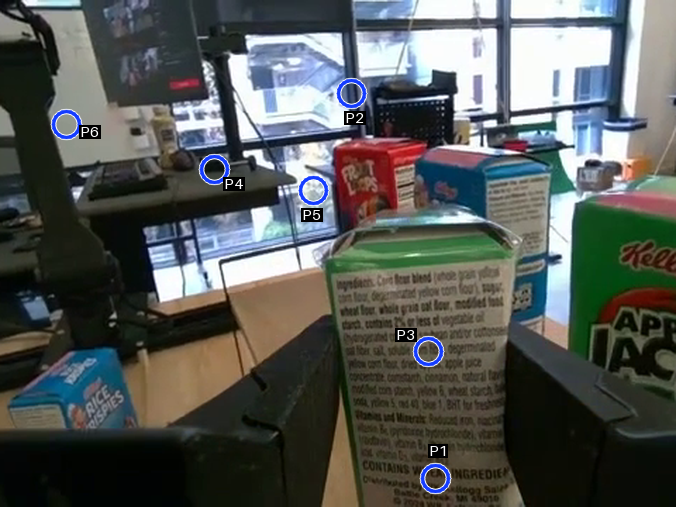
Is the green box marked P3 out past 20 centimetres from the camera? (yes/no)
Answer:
no
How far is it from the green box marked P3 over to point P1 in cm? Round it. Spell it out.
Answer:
three centimetres
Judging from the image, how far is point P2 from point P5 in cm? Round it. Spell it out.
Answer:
ninety-three centimetres
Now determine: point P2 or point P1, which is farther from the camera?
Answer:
point P2
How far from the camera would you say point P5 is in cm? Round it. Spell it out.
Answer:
three hundred sixty-nine centimetres
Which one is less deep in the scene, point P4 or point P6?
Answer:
point P4
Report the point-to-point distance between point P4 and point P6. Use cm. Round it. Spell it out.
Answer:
two hundred six centimetres
